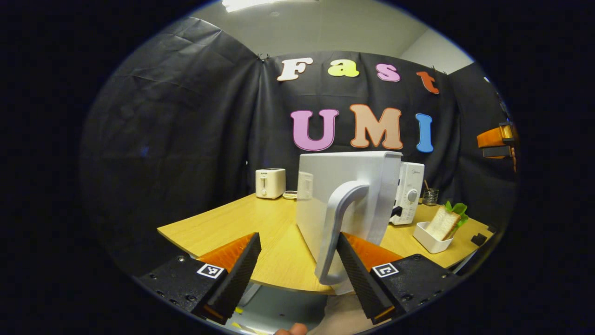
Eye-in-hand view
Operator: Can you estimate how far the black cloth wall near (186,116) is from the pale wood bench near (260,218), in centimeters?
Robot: 59.3 cm.
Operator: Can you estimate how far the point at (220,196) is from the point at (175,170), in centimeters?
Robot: 33.2 cm.
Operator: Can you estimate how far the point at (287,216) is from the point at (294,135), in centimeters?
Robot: 59.9 cm.
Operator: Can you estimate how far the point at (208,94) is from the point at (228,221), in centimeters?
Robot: 69.9 cm.
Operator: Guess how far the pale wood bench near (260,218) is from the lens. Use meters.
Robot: 0.483 m.
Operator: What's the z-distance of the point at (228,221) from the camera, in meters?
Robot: 0.422 m.
